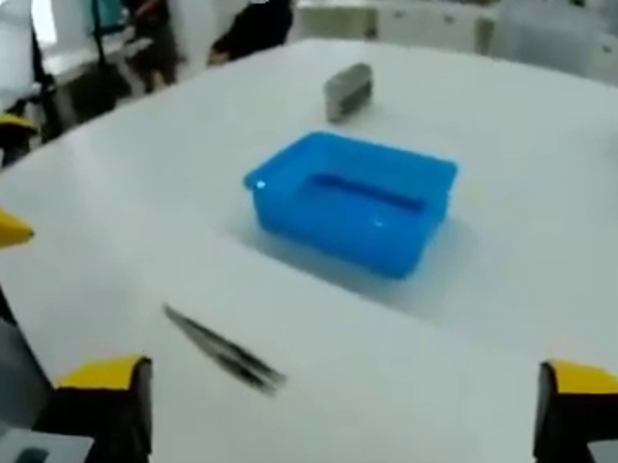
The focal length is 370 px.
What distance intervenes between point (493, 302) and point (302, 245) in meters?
0.174

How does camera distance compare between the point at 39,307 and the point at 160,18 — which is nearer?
the point at 39,307

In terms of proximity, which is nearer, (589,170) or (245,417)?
(245,417)

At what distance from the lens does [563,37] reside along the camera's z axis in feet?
3.538

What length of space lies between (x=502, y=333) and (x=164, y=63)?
2.610m

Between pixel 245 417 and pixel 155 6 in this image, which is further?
pixel 155 6

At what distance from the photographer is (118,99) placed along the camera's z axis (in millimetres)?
1951

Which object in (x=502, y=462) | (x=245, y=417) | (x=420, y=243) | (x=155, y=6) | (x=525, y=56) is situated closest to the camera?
(x=502, y=462)

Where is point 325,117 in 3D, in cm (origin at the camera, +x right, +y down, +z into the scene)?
(2.5, -18.4, 57.0)

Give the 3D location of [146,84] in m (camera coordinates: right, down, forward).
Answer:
(-1.113, -0.945, 2.146)

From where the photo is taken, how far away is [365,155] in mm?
374

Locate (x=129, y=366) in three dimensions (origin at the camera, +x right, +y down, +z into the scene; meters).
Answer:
(-0.056, 0.043, 0.099)

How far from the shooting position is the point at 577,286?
0.252m

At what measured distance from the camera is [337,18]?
321.9 centimetres

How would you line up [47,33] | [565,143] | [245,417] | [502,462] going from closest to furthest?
[502,462]
[245,417]
[565,143]
[47,33]

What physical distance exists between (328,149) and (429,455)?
0.315 meters

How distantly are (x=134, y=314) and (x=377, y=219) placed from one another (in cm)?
24.1

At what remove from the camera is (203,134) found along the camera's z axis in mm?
561

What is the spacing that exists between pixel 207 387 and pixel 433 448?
0.149 m

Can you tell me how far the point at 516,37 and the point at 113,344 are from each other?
5.410ft

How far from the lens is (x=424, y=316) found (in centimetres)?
26.0

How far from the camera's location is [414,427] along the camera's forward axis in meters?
0.195

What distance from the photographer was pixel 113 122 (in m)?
0.668
